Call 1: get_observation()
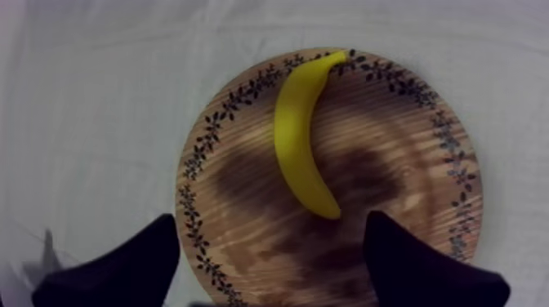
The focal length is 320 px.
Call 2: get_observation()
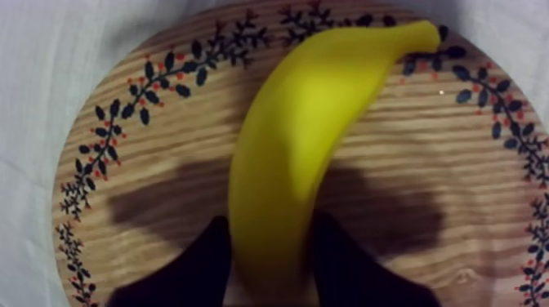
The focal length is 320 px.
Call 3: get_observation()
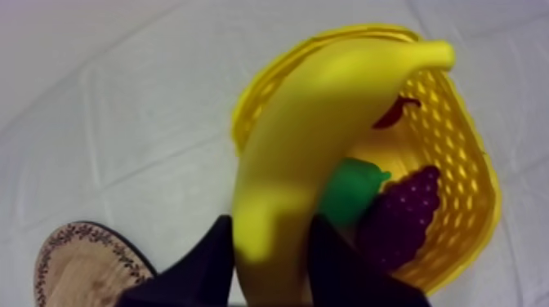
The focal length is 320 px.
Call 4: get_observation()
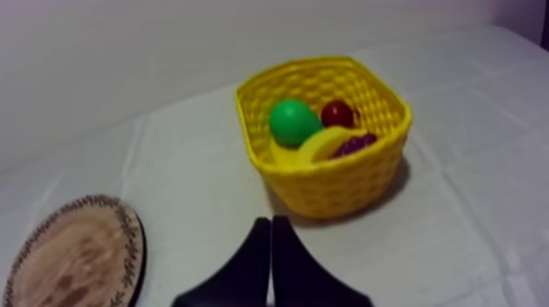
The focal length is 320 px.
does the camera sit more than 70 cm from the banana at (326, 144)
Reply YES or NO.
NO
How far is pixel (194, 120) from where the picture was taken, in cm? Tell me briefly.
Close to 58.6 cm.
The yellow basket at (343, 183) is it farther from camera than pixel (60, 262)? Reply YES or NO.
NO
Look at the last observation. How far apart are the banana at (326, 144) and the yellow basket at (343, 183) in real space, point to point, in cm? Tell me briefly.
Close to 11.6 cm.
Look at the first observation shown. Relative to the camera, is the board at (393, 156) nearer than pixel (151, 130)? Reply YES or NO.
YES
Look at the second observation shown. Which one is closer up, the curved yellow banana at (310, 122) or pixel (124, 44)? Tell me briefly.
Going with the curved yellow banana at (310, 122).
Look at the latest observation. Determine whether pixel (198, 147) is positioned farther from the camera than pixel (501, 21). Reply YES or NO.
NO
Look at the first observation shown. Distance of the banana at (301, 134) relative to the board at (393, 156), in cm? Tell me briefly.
8.7 cm or so.
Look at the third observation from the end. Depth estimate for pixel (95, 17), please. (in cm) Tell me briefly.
Depth: 13.6 cm.
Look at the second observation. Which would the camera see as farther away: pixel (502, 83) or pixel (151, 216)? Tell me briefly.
Pixel (151, 216) lies farther out.
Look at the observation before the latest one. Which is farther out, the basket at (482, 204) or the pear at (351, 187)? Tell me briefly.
That would be the pear.
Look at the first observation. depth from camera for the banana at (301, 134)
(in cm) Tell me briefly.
Somewhere near 26.9 cm.
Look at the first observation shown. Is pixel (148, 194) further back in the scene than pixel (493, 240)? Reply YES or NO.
YES
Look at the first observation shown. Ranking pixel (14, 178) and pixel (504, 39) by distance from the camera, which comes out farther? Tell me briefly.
Pixel (14, 178), it's more distant.
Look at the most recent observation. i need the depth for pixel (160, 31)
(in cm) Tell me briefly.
Its depth is about 56.1 cm.
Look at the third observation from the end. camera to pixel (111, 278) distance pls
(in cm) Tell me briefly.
It's roughly 15.7 cm from the lens.
